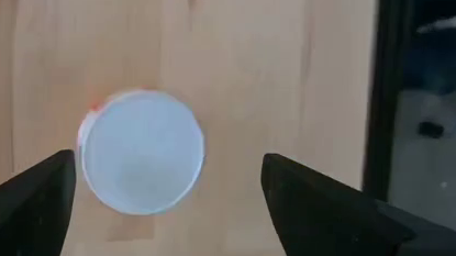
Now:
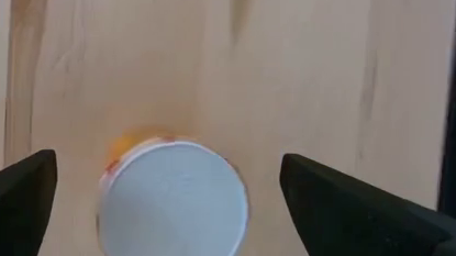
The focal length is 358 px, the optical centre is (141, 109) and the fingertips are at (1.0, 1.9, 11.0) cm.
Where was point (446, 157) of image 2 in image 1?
[370, 125]
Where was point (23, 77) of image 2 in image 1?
[2, 44]
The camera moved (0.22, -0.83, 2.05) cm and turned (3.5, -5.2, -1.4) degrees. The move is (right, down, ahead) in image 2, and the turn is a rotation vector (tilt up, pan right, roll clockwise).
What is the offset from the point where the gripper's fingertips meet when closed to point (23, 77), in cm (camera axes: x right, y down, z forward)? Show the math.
Match in image 1: (2, 44)
Lens distortion: small
Without the rotation = (2, 44) rotated by (-3.5, 5.2, 1.4) degrees = (41, 65)
Shift in x = 41 - 23 = 18 px
Pixels from centre = 41 - 141 = -100 px
Depth = (focal length * move right - pixels from centre * move ahead) / shift = (358 * 0.22 - (-100) * 2.05) / 18 = (78.76 - (-205)) / 18 = 283.76 / 18 = 15.8 cm
Right of the camera = (x - centre x) * depth / focal length = (23 - 141) * 15.8 / 358 = -5.2 cm
Down from the camera = (y - centre y) * depth / focal length = (77 - 109) * 15.8 / 358 = -1.4 cm
Offset = (right, down, depth) - fingertips = (-5.2, -1.4, 15.8) - (1.0, 1.9, 11.0) = (-6.2, -3.3, 4.8) cm
Would the fingertips close on that exact spot? no
